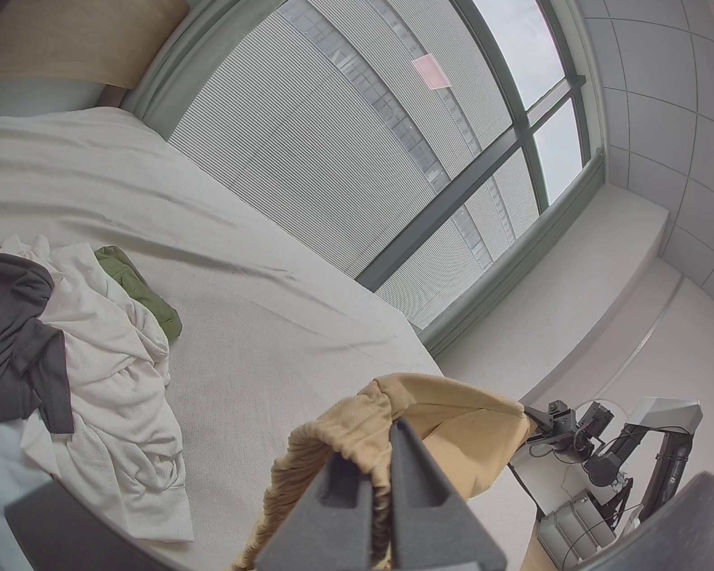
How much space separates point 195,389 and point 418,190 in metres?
1.501

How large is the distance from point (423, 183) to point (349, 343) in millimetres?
1176

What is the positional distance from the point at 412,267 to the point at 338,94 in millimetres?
1130

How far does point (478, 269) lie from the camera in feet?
5.965

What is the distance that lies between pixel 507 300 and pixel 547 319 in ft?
1.326

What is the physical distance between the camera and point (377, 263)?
1.567 metres

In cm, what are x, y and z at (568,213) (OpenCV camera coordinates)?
(194.7, -69.6, 163.1)

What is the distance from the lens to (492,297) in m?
1.840

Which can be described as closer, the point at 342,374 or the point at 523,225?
the point at 342,374

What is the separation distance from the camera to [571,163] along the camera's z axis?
1502mm

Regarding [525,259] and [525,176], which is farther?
[525,259]

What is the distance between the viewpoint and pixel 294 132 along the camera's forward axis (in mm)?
1019

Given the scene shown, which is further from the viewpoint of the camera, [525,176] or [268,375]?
[525,176]

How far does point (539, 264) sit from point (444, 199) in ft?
4.093

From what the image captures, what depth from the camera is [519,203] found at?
1623mm

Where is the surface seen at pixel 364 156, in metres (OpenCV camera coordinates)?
(0.033, -0.706, 1.195)

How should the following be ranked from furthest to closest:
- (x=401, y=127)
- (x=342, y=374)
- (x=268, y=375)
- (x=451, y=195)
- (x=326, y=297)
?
(x=451, y=195) > (x=401, y=127) > (x=326, y=297) > (x=342, y=374) > (x=268, y=375)

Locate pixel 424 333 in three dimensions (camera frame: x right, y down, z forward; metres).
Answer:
(0.566, 0.402, 1.887)

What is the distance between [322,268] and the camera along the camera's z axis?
1.081 metres

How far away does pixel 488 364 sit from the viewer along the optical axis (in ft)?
5.754

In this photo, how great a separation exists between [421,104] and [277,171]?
876 mm

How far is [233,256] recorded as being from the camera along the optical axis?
550mm

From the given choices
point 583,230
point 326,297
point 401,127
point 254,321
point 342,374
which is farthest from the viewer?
point 583,230
